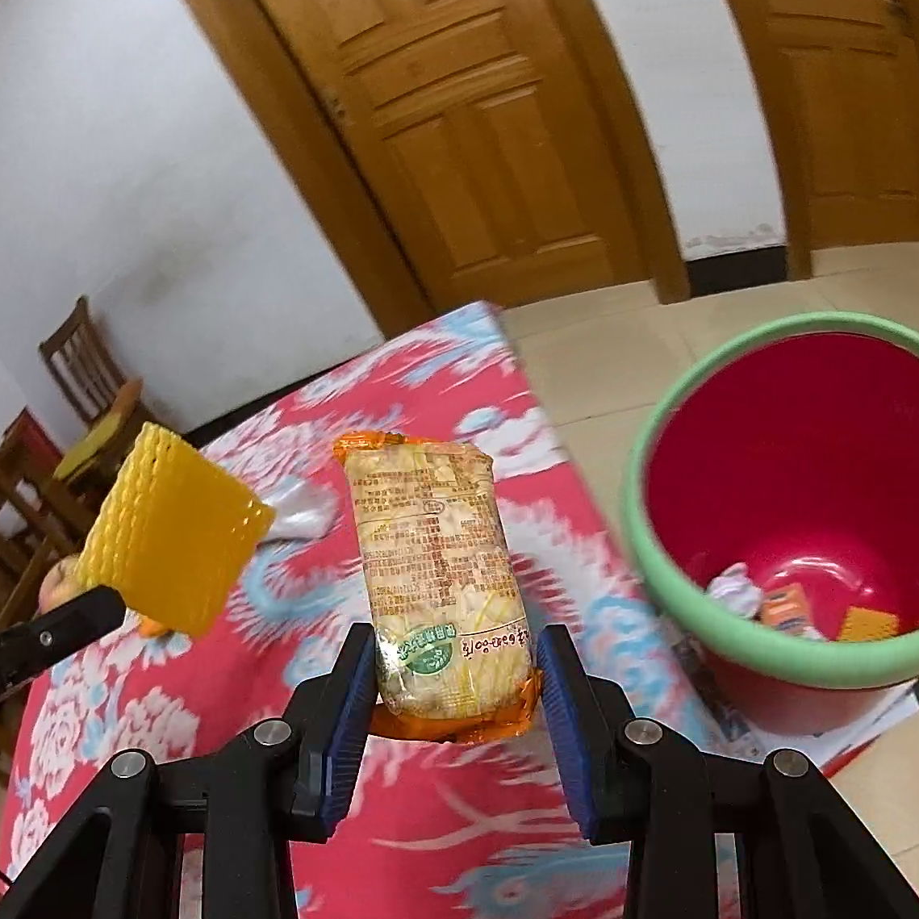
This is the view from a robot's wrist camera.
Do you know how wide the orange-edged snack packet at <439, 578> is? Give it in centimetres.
About 3.8 cm.
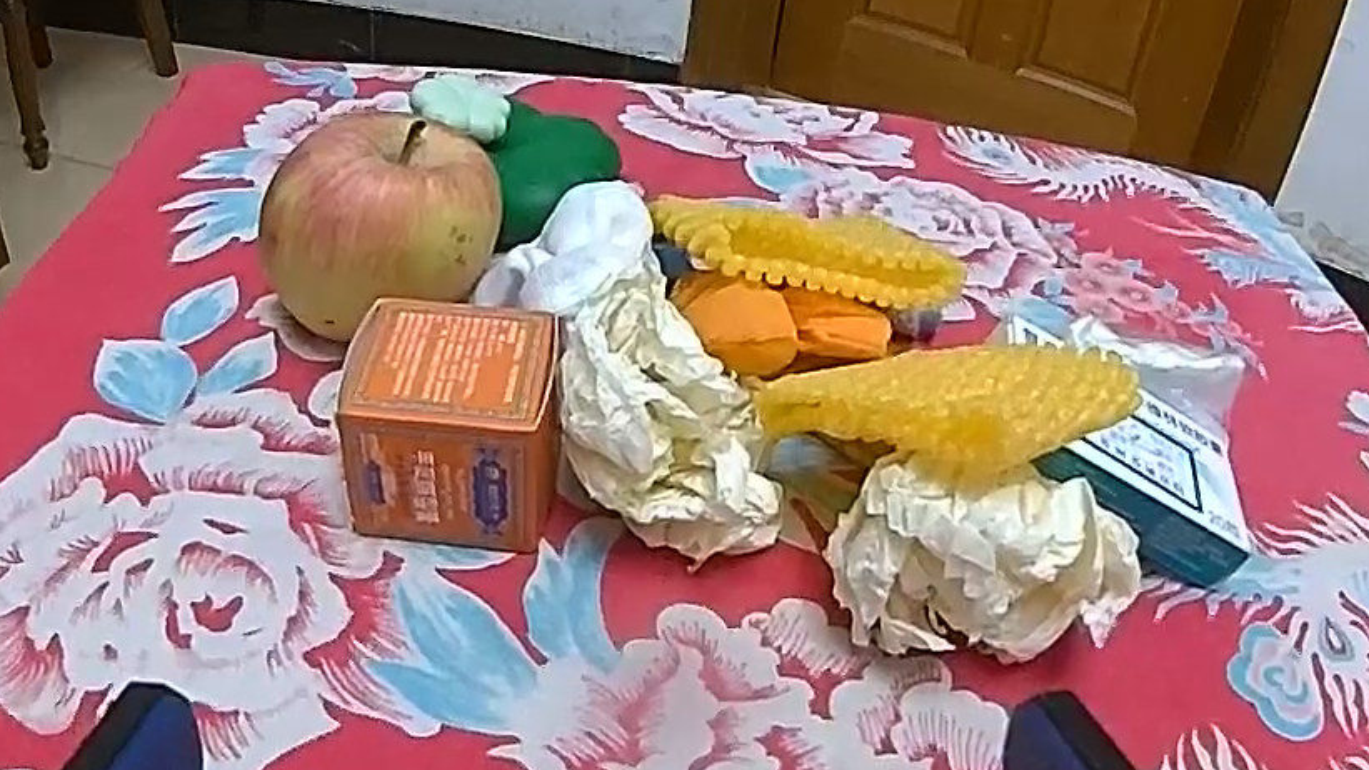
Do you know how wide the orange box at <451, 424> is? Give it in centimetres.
About 5.1 cm.
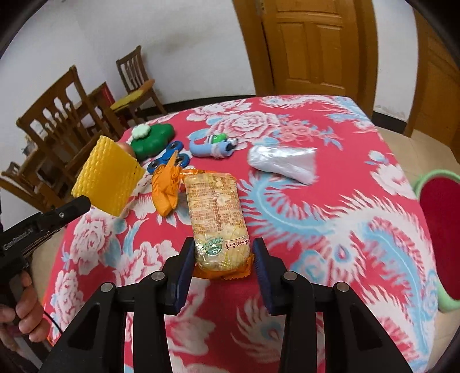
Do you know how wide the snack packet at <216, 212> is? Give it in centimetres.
About 3.8 cm.
